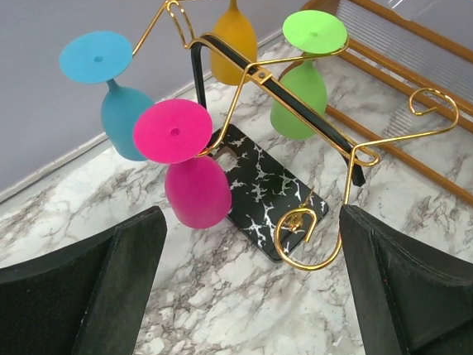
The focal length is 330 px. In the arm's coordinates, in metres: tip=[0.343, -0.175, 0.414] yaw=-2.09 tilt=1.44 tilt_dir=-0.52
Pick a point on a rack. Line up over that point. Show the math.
Rack: at (249, 72)
Going straight down, the gripper lands at: (248, 328)
Gap right in the picture ~ -0.006 m
Gap up in the picture ~ 0.221 m
Picture right, in the arm's axes = (cos(yaw), sin(yaw)) = (cos(-2.09), sin(-2.09)) = (-0.496, -0.868)
Picture up, in the arm's axes = (-sin(yaw), cos(yaw)) = (0.868, -0.496)
Move = gap right * picture right + gap up * picture up = -0.006 * (-0.496, -0.868) + 0.221 * (0.868, -0.496) = (0.195, -0.104) m
Goal = tip + move = (0.343, -0.175) + (0.195, -0.104) = (0.538, -0.279) m
Distance to move = sqrt(0.195**2 + (-0.104)**2) = 0.221 m
Lined up already (within 0.02 m)? 0.221 >= 0.02, so no
